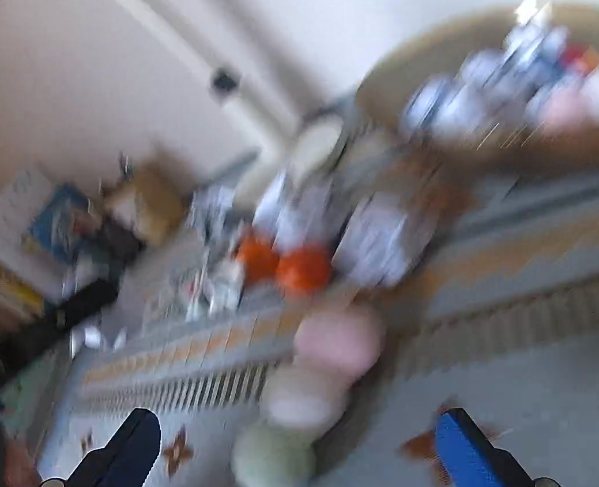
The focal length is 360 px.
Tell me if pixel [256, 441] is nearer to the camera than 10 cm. no
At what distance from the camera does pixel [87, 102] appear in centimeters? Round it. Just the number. 48
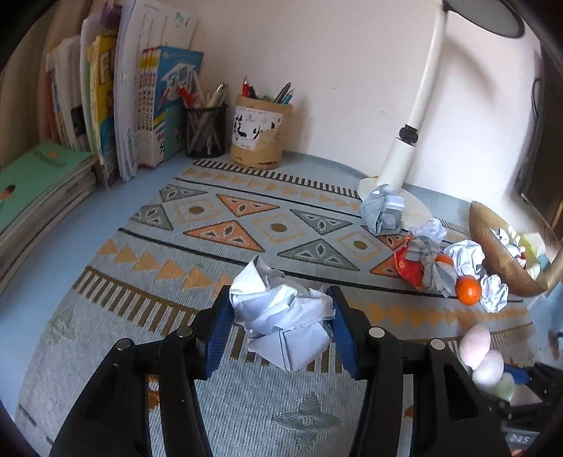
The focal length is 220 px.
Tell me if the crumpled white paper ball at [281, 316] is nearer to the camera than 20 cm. yes
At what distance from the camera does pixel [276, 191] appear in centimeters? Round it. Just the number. 31
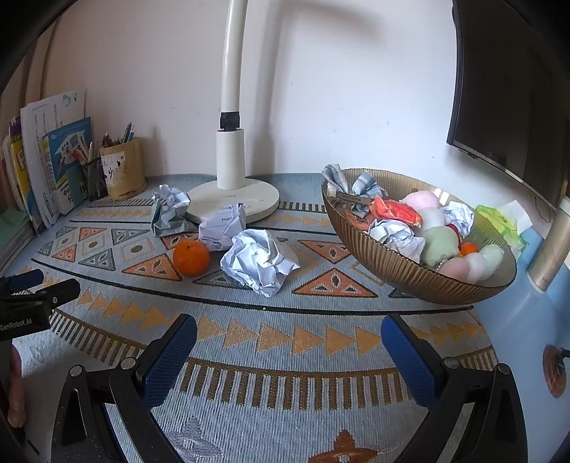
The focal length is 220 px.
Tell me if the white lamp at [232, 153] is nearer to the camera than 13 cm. no
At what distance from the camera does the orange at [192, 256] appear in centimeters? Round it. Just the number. 20
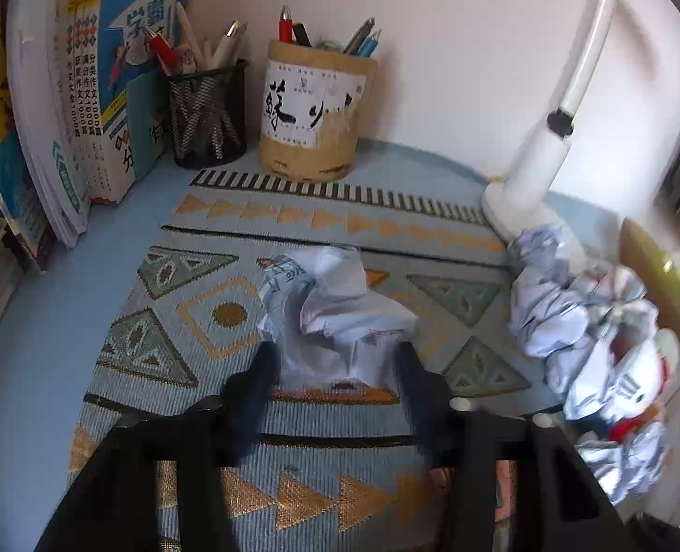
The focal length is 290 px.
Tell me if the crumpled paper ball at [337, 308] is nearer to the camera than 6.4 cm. no
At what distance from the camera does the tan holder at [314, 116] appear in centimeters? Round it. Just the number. 20
